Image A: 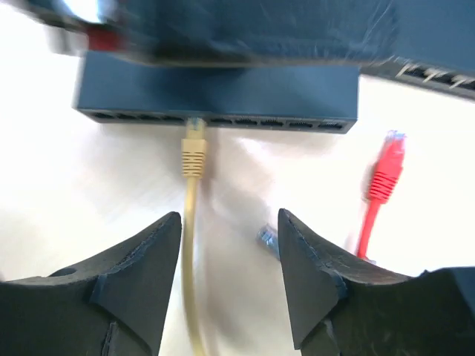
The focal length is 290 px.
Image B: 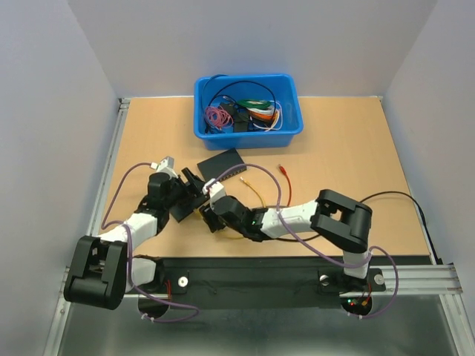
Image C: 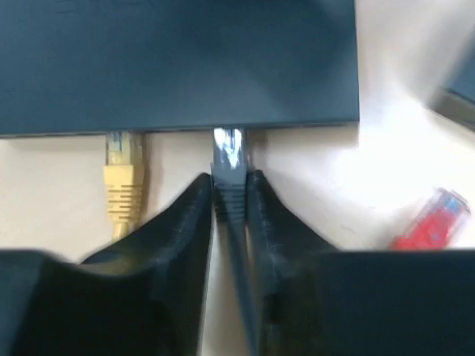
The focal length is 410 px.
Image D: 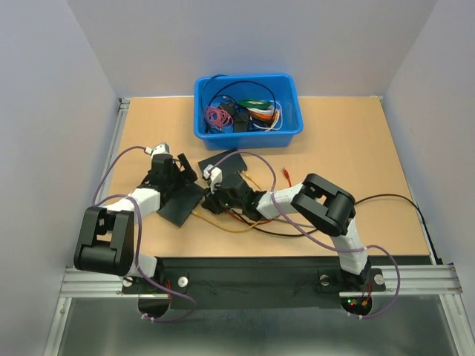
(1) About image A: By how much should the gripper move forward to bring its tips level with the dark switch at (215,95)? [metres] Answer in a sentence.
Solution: For the fingertips to be even with the dark switch at (215,95), the arm must advance 0.059 metres.
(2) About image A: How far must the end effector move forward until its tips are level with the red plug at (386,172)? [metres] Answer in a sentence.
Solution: In the gripper's forward direction, the gap from the tips to the red plug at (386,172) measures 0.023 metres.
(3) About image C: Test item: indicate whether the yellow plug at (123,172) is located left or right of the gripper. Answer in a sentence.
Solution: With respect to the fingers, the yellow plug at (123,172) is located on the left.
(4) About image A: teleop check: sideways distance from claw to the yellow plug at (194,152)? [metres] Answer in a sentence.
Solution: Measured sideways from the fingers, the position of the yellow plug at (194,152) is 0.020 metres to the left.
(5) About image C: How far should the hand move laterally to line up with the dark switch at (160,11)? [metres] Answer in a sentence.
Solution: The lateral shift required before the jaws line up with the dark switch at (160,11) is 0.024 metres to the left.
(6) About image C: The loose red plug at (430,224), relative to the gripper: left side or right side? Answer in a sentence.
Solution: The loose red plug at (430,224) lies to the gripper's right.
